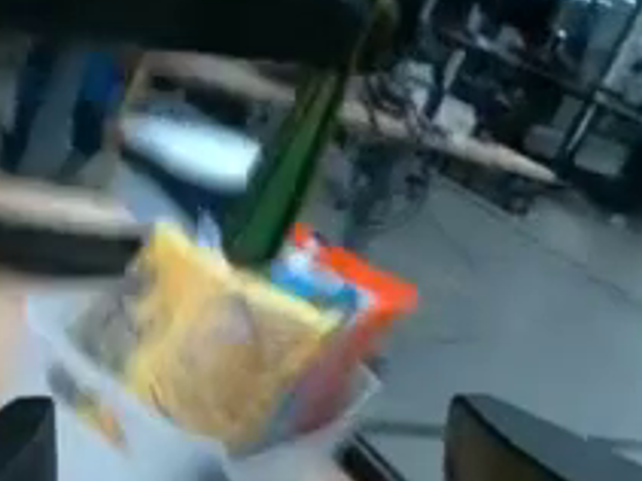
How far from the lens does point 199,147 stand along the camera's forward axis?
92.81 inches

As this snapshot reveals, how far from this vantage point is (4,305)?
657 millimetres

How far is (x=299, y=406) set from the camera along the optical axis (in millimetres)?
552

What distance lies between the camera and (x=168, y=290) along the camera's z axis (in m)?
0.535

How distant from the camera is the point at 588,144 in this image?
4860mm

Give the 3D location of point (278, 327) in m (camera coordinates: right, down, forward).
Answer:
(-0.024, 0.046, 0.523)

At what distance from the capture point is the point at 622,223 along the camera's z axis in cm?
490.6

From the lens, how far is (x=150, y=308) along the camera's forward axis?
0.530m

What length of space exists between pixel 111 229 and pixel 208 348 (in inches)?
13.24

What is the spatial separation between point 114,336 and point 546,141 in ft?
14.759

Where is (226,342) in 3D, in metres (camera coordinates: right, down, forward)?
(-0.051, 0.054, 0.517)

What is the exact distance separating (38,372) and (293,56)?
361mm

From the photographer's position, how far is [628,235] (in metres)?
4.893
